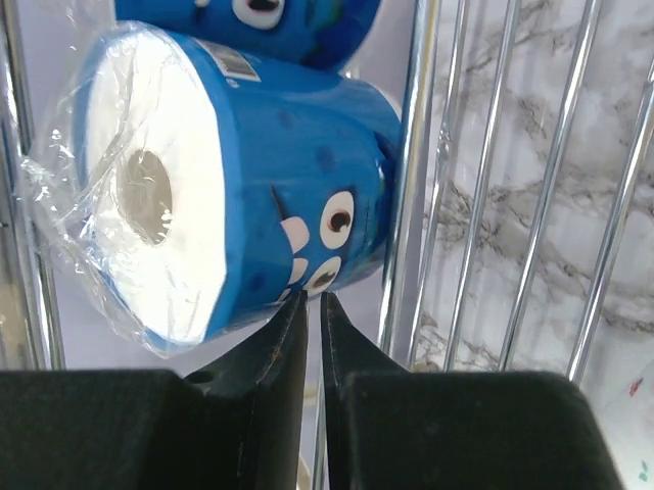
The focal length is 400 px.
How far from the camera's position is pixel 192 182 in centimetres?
12.1

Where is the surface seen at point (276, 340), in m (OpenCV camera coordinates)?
(-0.013, 0.022, 0.095)

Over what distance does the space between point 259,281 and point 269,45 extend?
3.81 inches

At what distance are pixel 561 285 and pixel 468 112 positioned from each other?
181 mm

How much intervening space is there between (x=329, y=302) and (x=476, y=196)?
277 mm

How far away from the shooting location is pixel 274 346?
0.301 ft

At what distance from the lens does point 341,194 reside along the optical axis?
14.1cm

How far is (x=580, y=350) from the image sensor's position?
29.3 centimetres

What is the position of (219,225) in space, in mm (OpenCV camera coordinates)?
(-32, -7, 117)

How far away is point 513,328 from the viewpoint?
342 mm

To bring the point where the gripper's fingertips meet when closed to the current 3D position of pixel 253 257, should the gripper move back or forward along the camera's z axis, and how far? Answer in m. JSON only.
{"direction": "back", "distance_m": 0.028}

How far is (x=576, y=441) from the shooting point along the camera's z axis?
0.030 meters

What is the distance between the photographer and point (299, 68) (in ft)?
0.503

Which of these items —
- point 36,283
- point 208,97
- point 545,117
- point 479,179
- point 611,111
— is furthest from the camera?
point 479,179

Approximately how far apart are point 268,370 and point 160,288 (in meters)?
0.079

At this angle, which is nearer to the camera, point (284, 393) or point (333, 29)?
point (284, 393)

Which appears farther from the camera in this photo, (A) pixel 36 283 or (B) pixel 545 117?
(B) pixel 545 117

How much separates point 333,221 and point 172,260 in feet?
0.185

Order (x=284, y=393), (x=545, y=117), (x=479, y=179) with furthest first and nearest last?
(x=479, y=179) > (x=545, y=117) > (x=284, y=393)

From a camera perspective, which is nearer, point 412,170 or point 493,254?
point 412,170

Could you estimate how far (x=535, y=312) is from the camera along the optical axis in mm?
327

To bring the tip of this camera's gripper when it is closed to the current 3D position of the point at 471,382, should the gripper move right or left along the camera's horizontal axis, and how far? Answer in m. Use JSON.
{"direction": "right", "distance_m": 0.018}

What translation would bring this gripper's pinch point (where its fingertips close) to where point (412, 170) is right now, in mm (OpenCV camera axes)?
(38, -49, 5)

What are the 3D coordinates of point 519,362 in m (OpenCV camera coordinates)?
(0.165, 0.098, 0.345)

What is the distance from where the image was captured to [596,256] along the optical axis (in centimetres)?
28.0

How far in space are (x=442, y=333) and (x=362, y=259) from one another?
304 mm

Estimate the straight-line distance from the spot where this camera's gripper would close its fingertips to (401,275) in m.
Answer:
0.040
